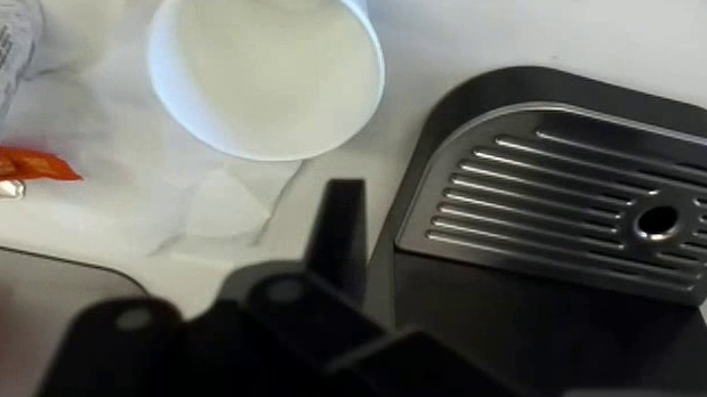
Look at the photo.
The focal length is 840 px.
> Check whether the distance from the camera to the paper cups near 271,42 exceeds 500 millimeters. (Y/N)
N
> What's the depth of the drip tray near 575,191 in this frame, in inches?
~17.9 inches
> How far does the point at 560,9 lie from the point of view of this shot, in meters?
~0.424 meters
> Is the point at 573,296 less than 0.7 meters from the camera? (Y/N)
Y
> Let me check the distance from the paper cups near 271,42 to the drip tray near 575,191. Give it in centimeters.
~18.8 centimeters
